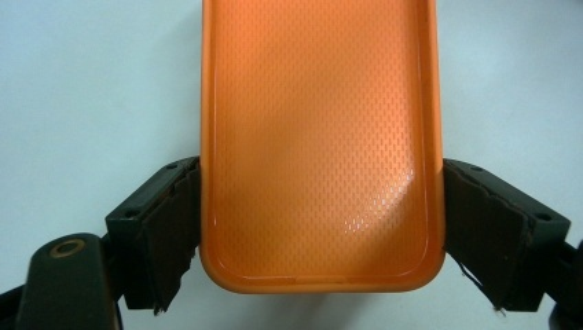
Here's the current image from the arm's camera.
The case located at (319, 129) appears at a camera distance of 3.7 in.
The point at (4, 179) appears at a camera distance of 6.2 in.
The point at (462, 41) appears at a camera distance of 6.5 in.
